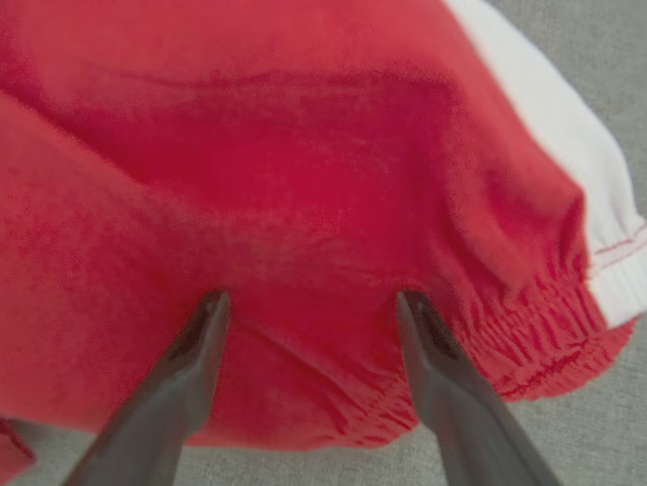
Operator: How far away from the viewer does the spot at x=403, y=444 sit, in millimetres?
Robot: 128 mm
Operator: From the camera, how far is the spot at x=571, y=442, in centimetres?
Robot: 13.1 cm
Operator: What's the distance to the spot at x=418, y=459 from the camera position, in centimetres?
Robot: 12.8 cm
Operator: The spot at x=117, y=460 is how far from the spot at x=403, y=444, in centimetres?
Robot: 9.1 cm
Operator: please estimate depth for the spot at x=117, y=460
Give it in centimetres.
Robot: 6.1 cm
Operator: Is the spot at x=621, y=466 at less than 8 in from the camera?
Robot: yep
